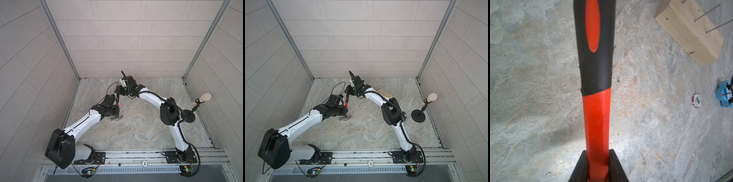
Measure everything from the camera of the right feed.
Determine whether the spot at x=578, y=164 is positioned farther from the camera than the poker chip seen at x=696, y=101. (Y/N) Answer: N.
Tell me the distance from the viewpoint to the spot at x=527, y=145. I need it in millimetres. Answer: Roughly 145 mm.
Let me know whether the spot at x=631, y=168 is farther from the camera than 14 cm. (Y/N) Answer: Y.
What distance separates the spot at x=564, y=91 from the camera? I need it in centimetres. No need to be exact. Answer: Somewhere near 18 cm.
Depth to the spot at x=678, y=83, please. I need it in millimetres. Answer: Roughly 304 mm.
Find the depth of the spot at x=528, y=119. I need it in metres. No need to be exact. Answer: The camera is 0.15 m from the spot at x=528, y=119.
